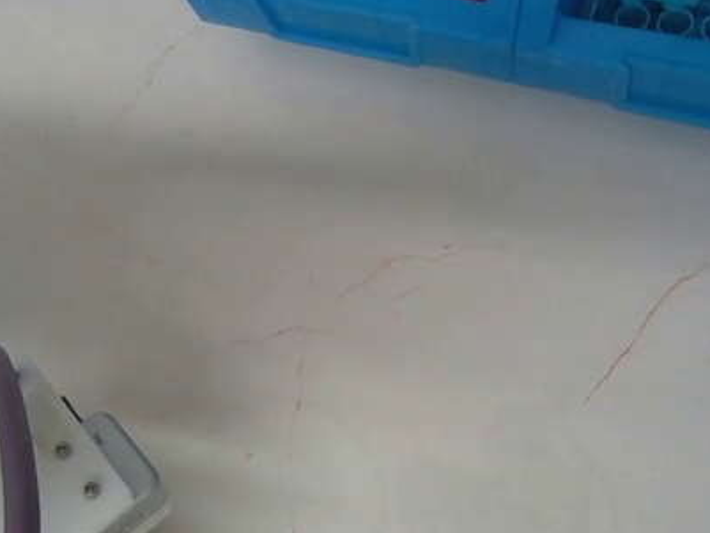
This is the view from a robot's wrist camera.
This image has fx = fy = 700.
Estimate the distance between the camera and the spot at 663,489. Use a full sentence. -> The range from the camera to the spot at 663,489 is 274 mm.
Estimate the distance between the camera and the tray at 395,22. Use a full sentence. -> The range from the camera to the tray at 395,22 is 286 mm.
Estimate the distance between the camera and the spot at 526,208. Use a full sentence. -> The range from the camera to the spot at 526,208 is 311 mm.
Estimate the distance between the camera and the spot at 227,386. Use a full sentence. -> The range from the camera to the spot at 227,386 is 321 mm.
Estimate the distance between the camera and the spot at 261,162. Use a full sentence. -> The range from the camera to the spot at 261,162 is 344 mm.
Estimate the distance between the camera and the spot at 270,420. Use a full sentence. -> The range from the camera to the spot at 270,420 is 313 mm.
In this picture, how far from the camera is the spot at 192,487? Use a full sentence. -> The spot at 192,487 appears at a camera distance of 313 mm.
